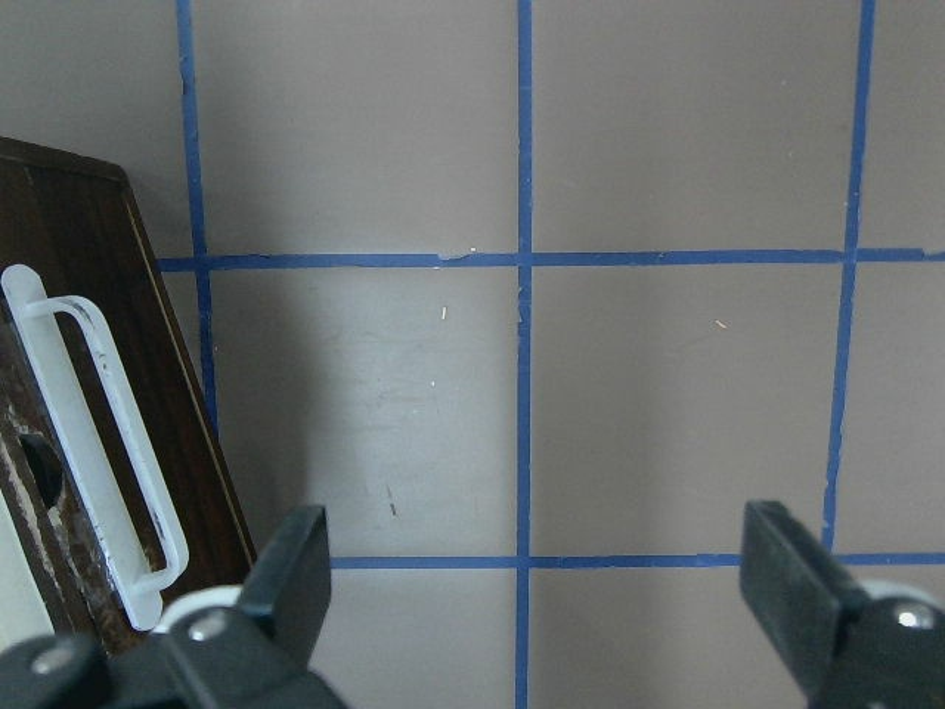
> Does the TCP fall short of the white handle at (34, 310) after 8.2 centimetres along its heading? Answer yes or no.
yes
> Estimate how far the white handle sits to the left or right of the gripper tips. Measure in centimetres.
23.9 centimetres left
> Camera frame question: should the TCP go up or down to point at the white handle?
up
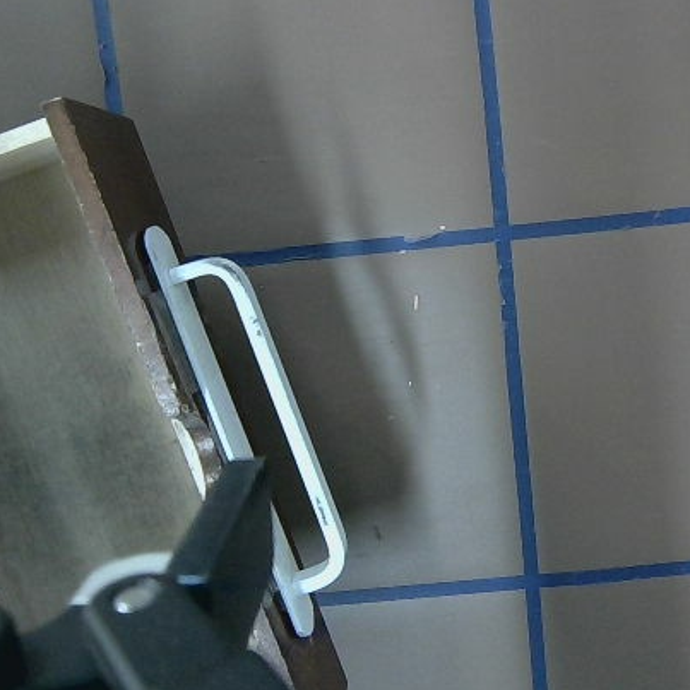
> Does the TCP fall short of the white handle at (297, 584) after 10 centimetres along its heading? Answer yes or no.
yes
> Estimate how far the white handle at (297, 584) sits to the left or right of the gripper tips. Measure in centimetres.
8.5 centimetres left
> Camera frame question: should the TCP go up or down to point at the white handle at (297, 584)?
down
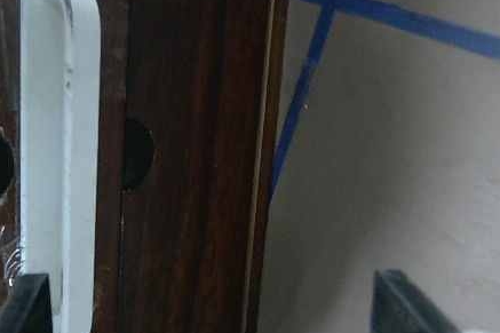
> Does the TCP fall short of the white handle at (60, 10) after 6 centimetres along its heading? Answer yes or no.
yes
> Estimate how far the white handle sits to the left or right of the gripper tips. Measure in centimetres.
6.1 centimetres left
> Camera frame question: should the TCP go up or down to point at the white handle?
up
